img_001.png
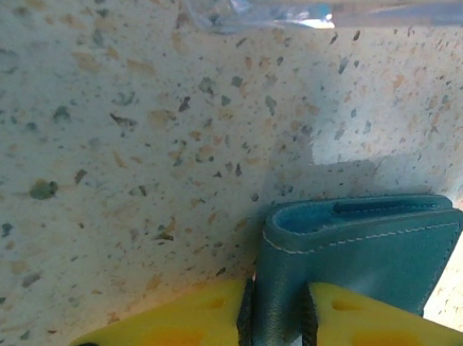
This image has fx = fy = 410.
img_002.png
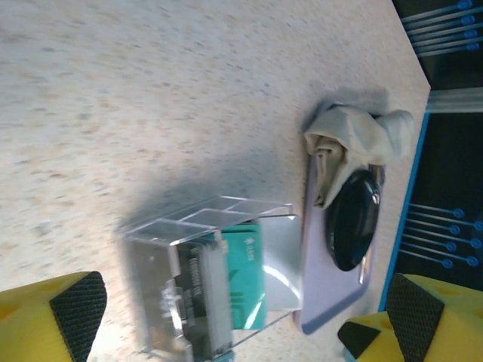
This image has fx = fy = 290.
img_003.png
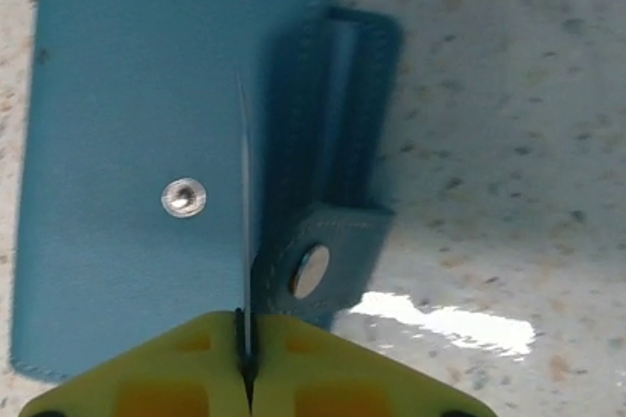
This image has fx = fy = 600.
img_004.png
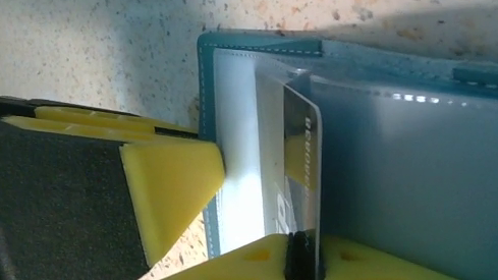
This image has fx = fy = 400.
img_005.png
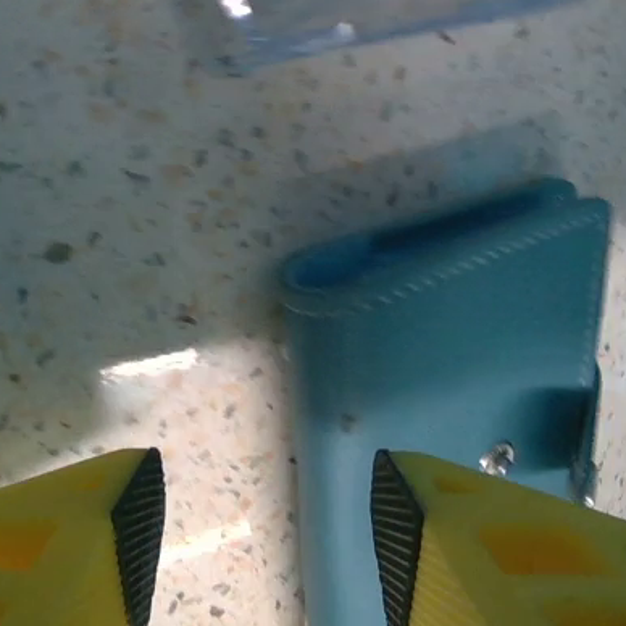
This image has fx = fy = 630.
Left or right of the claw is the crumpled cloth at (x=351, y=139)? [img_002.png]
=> right
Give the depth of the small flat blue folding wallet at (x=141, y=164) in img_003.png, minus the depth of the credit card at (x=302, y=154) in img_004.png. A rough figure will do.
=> 5 centimetres
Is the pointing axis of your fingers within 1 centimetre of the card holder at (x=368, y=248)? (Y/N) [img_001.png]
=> N
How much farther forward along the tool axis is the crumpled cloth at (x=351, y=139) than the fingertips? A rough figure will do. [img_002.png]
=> about 24 centimetres
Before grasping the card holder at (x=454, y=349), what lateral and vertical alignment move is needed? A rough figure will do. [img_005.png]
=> 3 centimetres right, then 1 centimetre up
